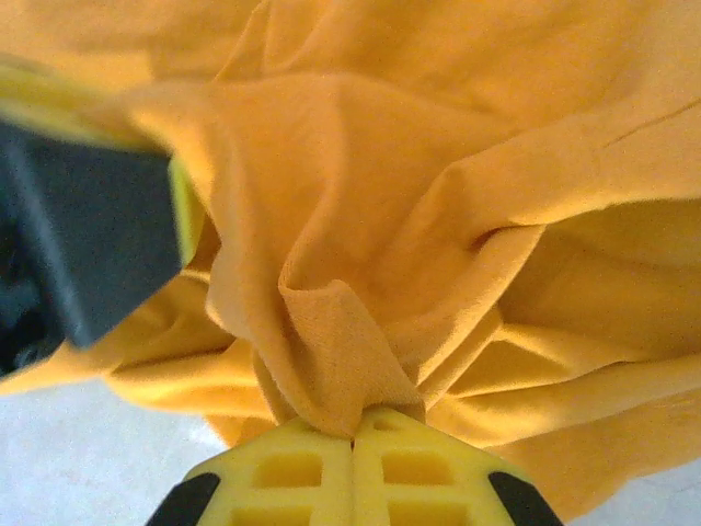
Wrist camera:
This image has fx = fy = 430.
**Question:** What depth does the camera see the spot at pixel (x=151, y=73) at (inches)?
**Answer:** Approximately 8 inches.

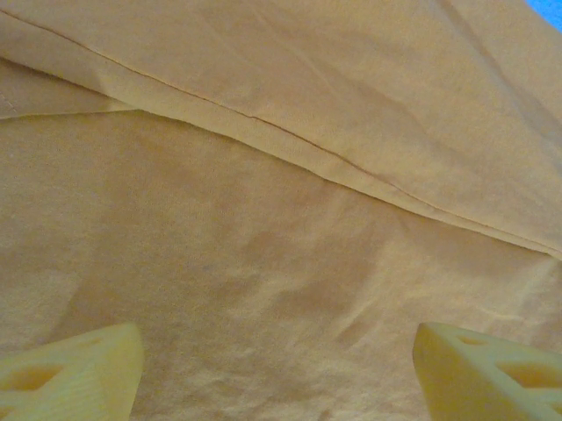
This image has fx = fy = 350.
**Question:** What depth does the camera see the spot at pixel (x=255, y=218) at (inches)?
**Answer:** Approximately 5 inches.

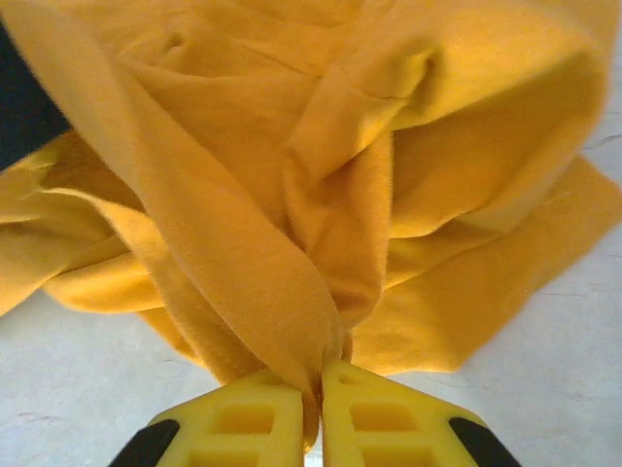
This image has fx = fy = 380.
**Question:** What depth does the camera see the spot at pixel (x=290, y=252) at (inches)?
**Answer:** Approximately 4 inches.

